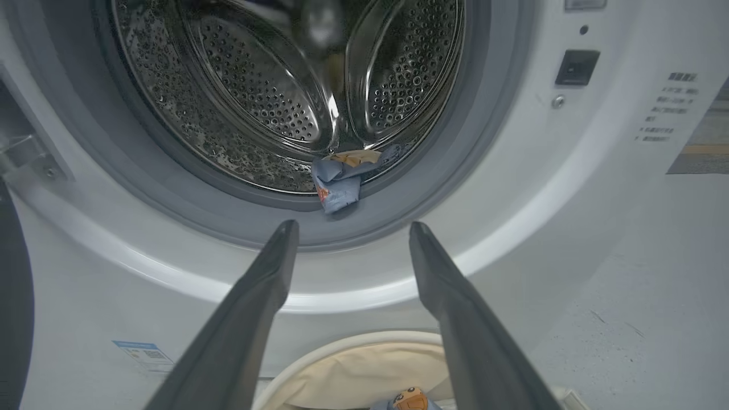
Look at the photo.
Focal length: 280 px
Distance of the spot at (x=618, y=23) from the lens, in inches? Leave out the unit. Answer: 6.2
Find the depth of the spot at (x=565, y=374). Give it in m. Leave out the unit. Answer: 0.460
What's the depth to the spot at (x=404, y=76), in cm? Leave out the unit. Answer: 51.6
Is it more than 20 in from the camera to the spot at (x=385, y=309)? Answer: No.
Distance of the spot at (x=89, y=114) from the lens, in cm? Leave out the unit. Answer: 19.9
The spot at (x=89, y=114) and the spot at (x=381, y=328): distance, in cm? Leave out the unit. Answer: 34.0
